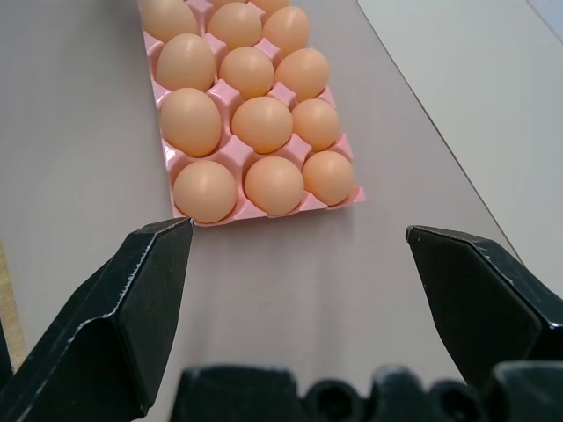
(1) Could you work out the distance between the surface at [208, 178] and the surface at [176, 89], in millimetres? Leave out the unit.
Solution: 77
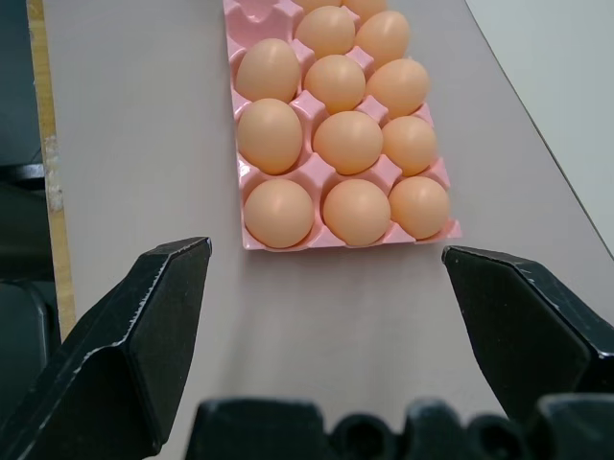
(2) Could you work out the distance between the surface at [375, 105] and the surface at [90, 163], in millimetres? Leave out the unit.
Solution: 186
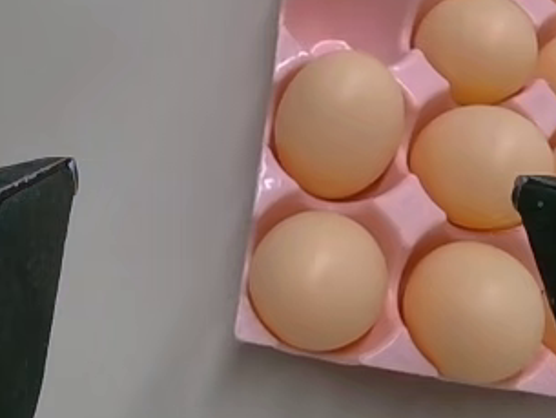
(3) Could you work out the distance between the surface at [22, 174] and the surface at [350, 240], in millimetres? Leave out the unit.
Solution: 128
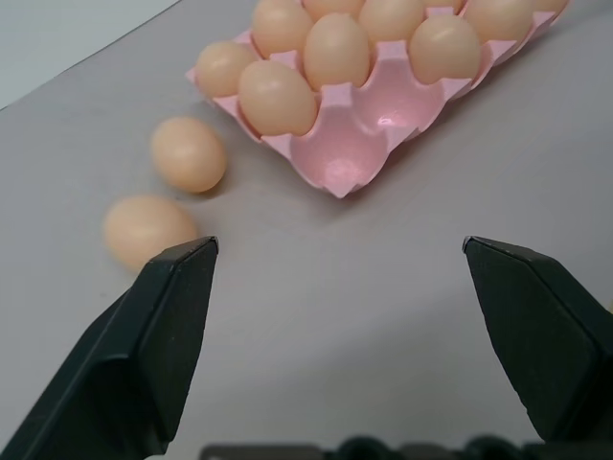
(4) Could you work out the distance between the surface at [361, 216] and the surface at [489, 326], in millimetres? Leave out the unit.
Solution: 121
